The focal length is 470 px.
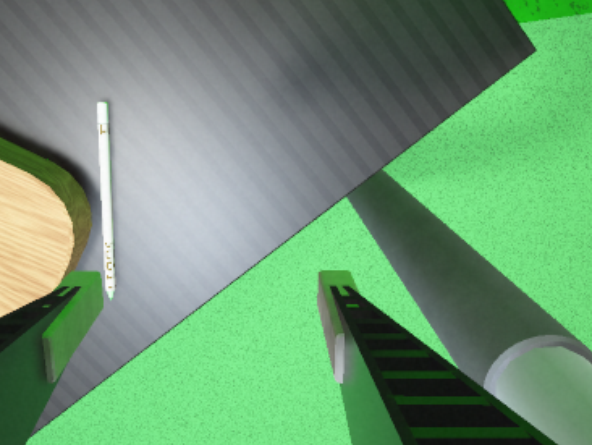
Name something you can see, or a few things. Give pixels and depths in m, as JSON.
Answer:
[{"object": "pen", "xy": [105, 196], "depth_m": 0.327}]

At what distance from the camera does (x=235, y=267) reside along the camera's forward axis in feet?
1.186

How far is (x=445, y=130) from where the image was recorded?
1063mm

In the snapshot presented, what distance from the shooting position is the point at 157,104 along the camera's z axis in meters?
0.316

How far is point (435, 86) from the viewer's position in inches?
12.94

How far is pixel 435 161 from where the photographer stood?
1084 millimetres

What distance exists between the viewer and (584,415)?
319 millimetres

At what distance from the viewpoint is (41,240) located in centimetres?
33.8
